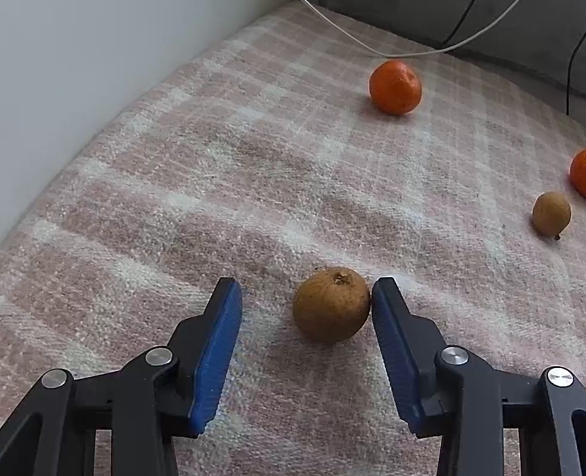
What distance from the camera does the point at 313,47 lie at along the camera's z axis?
27.6 cm

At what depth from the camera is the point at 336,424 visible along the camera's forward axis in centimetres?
10.7

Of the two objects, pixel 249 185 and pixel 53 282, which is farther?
pixel 249 185

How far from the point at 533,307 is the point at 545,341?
0.019 meters

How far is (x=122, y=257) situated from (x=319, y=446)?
96mm

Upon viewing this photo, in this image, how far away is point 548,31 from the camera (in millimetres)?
295

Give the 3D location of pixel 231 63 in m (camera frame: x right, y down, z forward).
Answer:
(-0.044, -0.121, 0.233)

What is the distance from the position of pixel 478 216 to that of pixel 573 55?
1.077 feet

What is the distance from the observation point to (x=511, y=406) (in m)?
0.065

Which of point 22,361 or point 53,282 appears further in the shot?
point 53,282

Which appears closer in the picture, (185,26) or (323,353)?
(323,353)

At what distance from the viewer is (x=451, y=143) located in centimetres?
22.2

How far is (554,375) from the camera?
0.066 metres

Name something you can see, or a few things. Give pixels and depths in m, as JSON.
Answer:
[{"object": "blanket", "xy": [195, 184], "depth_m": 0.158}, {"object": "brown fruit", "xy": [331, 305], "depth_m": 0.112}]

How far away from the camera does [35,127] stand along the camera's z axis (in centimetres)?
12.2

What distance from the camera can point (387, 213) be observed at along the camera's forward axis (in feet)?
0.553

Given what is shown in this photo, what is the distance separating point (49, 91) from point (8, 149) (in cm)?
3.1

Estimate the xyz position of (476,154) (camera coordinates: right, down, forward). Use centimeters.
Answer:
(12.5, -5.5, 22.3)
